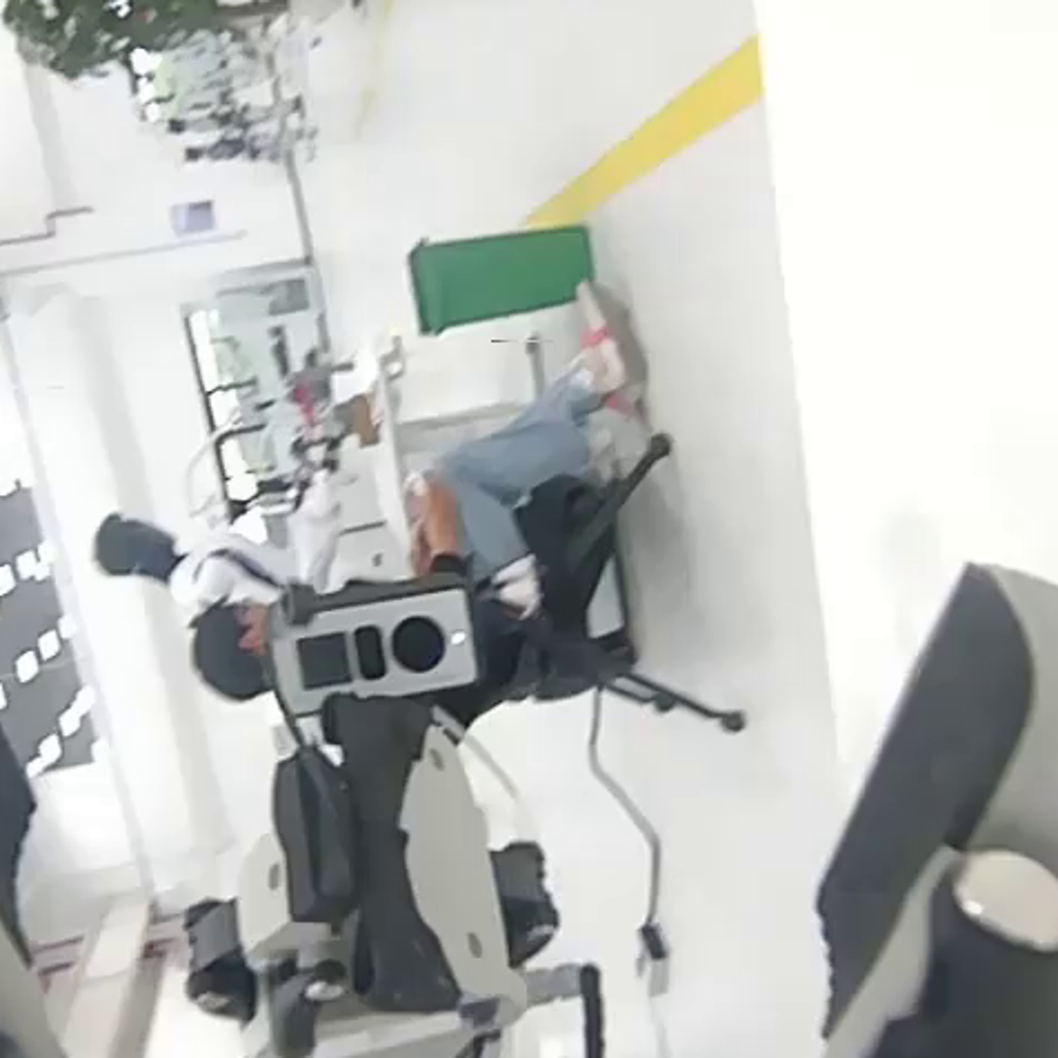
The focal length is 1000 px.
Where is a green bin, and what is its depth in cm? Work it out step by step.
Position in the image: (492, 276)
Edges: (414, 289), (590, 268)
Apparent span = √((590 − 414)² + (289 − 268)²) = 177 px
Physical span ≈ 47.8 cm
Distance = focal length × physical span ÷ apparent span = 1000 × 47.8 ÷ 177 = 270.1 cm
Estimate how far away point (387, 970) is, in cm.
17.5
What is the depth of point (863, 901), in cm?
8.8
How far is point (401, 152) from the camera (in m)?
4.621
